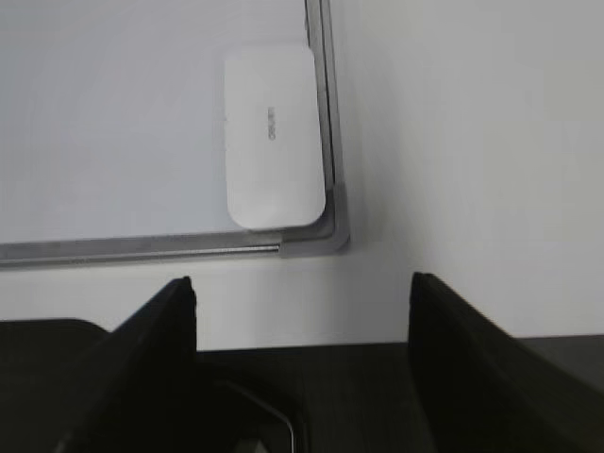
Does the eraser near [274, 149] lie on the left-hand or right-hand side of the gripper?
=> Left.
If we only count the gripper's forward direction, how far is the eraser near [274, 149] from the fingertips (centimetres)?
=> Roughly 20.5 cm.
